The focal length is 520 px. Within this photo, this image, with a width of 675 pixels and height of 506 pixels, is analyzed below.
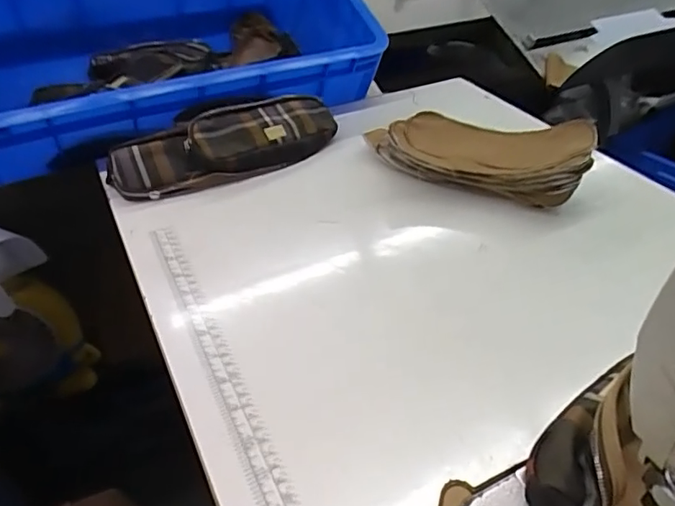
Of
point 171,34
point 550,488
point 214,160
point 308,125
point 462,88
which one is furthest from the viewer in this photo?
point 171,34

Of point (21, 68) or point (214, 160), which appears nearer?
point (214, 160)

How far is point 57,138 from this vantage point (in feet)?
1.875

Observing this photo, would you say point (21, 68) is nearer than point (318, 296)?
No

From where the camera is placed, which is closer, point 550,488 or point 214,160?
point 550,488

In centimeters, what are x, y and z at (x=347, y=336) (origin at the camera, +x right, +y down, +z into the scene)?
(1.2, 10.5, 65.8)

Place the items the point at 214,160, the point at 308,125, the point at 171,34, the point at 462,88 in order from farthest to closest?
the point at 171,34 → the point at 462,88 → the point at 308,125 → the point at 214,160

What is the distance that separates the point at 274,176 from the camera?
586 millimetres

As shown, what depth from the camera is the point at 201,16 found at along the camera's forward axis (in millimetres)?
896

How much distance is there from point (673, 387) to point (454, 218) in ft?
1.174

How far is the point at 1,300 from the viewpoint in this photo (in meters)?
0.615

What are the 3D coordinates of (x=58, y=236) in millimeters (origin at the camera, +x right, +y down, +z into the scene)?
(-417, -25, 776)

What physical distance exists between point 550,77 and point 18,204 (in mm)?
913

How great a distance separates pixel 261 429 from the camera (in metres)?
0.342

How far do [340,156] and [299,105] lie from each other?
0.077 m

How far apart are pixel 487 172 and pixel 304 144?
0.672 feet

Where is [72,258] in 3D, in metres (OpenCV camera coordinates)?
(-0.424, 0.009, 0.828)

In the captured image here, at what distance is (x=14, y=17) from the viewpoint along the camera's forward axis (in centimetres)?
73.5

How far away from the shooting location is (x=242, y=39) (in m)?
0.869

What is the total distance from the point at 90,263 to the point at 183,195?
37.9 centimetres

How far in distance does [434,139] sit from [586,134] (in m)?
0.148

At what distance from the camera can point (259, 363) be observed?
0.690 m

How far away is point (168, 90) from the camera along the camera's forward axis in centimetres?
58.3
